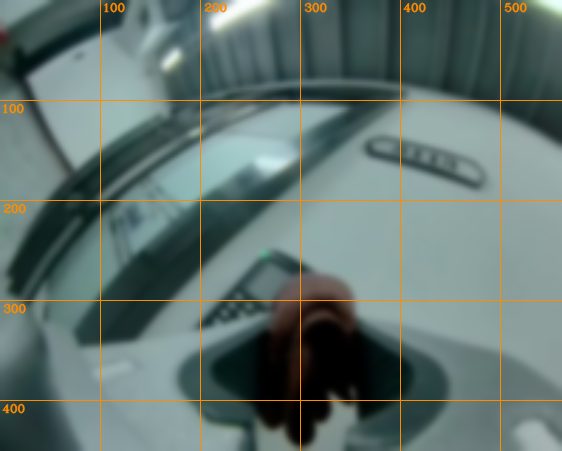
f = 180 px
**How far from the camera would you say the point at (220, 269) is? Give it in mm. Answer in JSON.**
{"result_mm": 222}

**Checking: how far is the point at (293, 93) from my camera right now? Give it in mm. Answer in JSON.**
{"result_mm": 1182}

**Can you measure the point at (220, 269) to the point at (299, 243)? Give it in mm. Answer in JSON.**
{"result_mm": 105}

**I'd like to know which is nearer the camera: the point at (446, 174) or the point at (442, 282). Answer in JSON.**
{"result": "point at (442, 282)"}

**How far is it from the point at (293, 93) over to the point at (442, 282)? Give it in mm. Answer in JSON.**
{"result_mm": 1500}

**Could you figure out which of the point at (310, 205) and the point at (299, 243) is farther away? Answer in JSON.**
{"result": "point at (310, 205)"}

